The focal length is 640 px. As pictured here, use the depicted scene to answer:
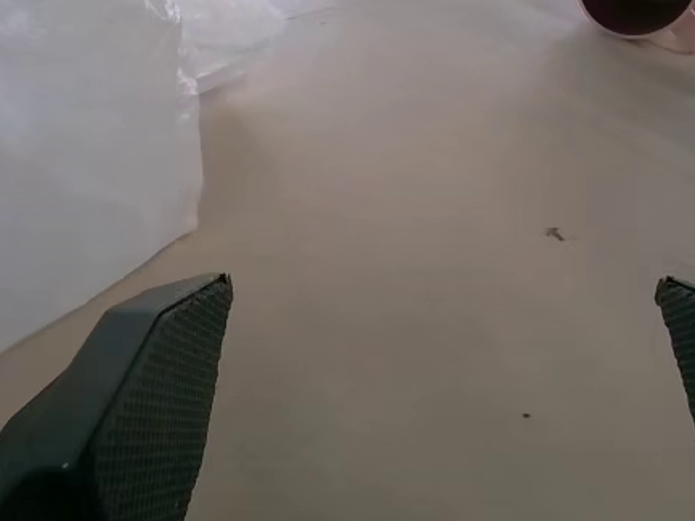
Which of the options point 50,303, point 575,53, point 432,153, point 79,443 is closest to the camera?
point 79,443

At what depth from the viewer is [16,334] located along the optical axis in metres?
0.168

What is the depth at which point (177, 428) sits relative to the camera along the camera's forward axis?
8.0 cm

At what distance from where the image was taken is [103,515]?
0.062m

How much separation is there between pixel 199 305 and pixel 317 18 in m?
0.293

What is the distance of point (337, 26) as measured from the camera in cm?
34.5

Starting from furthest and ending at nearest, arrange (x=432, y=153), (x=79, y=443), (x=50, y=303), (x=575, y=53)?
(x=575, y=53) → (x=432, y=153) → (x=50, y=303) → (x=79, y=443)

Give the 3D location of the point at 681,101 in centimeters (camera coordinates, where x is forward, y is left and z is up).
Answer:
(33.0, -18.0, 8.6)

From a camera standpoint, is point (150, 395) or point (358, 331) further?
point (358, 331)

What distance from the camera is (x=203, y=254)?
0.647ft

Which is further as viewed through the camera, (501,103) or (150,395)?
(501,103)

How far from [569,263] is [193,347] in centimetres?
16.2

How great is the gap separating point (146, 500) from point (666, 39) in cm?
42.0

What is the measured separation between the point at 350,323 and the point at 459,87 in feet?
0.567

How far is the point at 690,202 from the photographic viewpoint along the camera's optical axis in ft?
0.837

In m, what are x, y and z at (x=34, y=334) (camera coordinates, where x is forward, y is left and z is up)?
(0.169, 0.082, -0.019)

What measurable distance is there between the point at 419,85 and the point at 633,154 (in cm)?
10.4

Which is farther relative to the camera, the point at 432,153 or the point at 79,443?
the point at 432,153

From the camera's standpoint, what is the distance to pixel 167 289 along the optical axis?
9.3cm

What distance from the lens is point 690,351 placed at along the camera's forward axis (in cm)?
9.3

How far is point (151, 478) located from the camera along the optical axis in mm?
72

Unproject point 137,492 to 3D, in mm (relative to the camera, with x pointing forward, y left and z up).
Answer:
(69, 22, -25)

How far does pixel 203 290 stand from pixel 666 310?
74 millimetres
